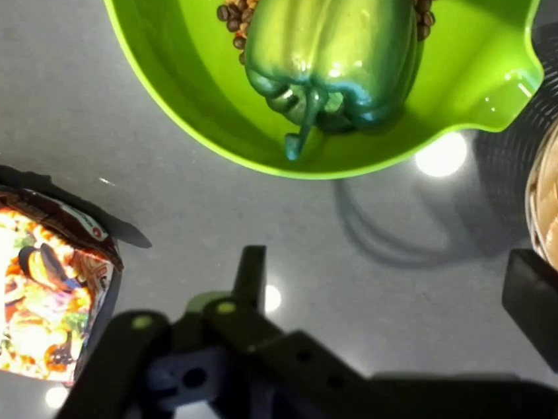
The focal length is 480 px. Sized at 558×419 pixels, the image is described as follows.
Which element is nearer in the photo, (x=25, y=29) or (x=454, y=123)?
(x=454, y=123)

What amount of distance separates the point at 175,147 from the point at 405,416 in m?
0.284

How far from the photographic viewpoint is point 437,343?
1.258 ft

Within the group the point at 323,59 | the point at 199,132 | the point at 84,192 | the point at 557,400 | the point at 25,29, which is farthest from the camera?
the point at 84,192

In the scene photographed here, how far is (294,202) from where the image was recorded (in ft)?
1.125

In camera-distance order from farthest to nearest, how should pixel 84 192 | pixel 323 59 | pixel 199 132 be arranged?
pixel 84 192, pixel 199 132, pixel 323 59

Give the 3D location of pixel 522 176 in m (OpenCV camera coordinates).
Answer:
(0.167, -0.023, 0.324)

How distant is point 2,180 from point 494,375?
0.408 meters

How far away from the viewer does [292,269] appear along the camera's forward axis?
1.196 ft

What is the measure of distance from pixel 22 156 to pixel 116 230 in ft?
0.261

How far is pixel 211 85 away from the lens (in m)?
0.277

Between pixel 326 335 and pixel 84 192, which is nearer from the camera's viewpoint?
pixel 84 192

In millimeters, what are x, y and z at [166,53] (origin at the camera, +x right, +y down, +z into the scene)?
(-57, -80, 252)

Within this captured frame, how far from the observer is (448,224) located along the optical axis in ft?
1.122

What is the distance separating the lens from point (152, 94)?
230 mm

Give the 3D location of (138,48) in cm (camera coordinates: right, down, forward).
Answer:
(-6.5, -7.4, 22.9)

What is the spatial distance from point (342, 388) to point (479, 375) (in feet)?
1.192

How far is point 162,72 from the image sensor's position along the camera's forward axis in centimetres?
24.1

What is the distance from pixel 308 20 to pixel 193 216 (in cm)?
17.7

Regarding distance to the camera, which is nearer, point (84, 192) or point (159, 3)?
point (159, 3)

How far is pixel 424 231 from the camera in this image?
1.133ft

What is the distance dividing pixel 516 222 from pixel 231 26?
0.770ft

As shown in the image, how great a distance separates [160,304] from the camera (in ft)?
1.267
